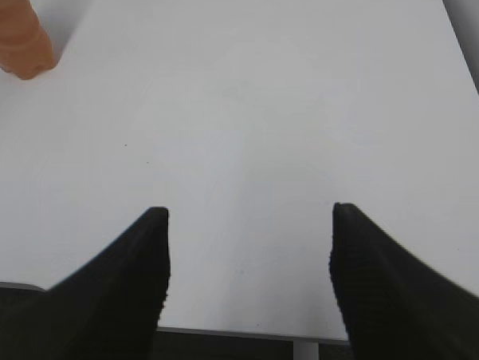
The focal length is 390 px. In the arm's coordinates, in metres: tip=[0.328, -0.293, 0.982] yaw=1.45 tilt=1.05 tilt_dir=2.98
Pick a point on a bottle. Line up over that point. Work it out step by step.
Bottle: pixel (25, 44)
Where the gripper would land: (229, 352)
Offset right in the picture ≈ -0.223 m
Offset up in the picture ≈ 0.292 m
Picture right, in the arm's axes = (cos(yaw), sin(yaw)) = (cos(1.45), sin(1.45)) = (0.121, 0.993)
Picture up, in the arm's axes = (-sin(yaw), cos(yaw)) = (-0.993, 0.121)
Move = offset right * picture right + offset up * picture up = -0.223 * (0.121, 0.993) + 0.292 * (-0.993, 0.121) = (-0.317, -0.186) m
Goal = tip + move = (0.328, -0.293) + (-0.317, -0.186) = (0.011, -0.479) m
Length of the move = sqrt((-0.317)^2 + (-0.186)^2) = 0.368 m
Lined up already (within 0.02 m)? 0.368 >= 0.02, so no
